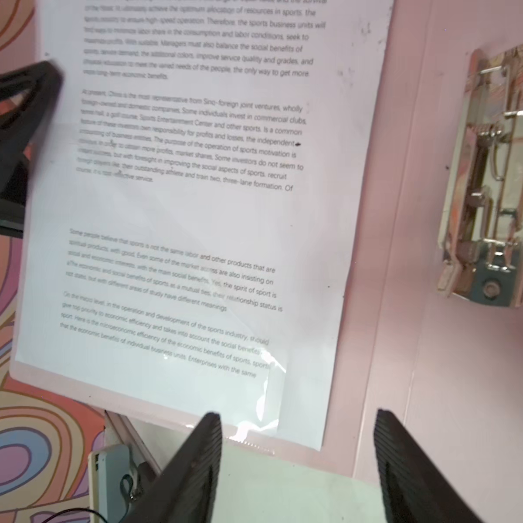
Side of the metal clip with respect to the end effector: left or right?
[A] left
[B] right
B
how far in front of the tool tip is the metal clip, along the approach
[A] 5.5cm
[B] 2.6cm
A
